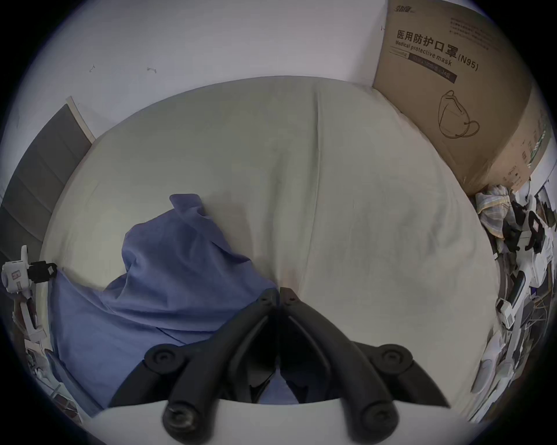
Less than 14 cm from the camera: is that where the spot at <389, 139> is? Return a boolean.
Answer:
False
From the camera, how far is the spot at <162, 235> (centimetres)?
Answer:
Roughly 14.7 cm.
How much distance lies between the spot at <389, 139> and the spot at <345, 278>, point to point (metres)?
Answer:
roughly 0.290 m
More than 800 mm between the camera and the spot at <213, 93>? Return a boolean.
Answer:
False
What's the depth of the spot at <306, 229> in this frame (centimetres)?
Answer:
It's about 16.5 cm away.
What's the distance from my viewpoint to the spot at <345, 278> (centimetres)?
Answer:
14.1 cm, roughly.
